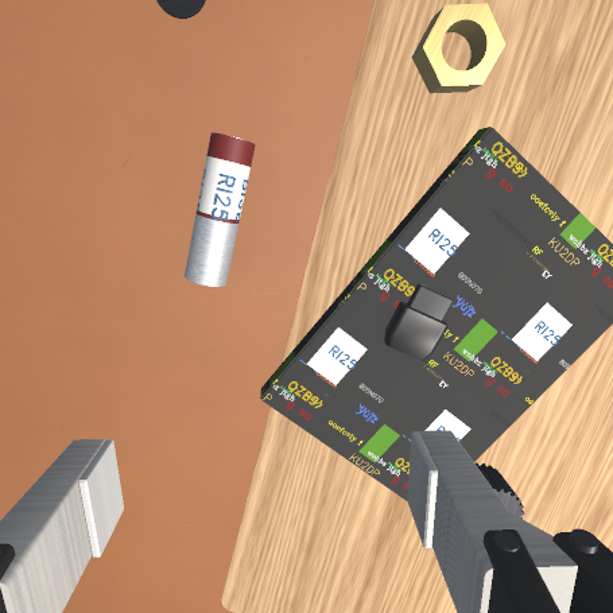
The camera's distance to point (124, 371) comes out to 244 mm.
Measured from the camera, the battery located at (218, 209) is 203 mm away.
The z-distance from the camera to the book located at (497, 317) is 233 mm.
Behind point (519, 115), at a greater camera distance, sits point (167, 519), by 53 mm.
The straight-line distance between point (167, 519) and the nut located at (477, 38) is 308 mm.
The nut located at (477, 38) has a depth from the camera of 200 mm.
Measured point to point, the book located at (497, 317) and the plug located at (418, 324) are 47 mm apart.
From where the picture was taken, the plug located at (418, 324) is about 220 mm away.
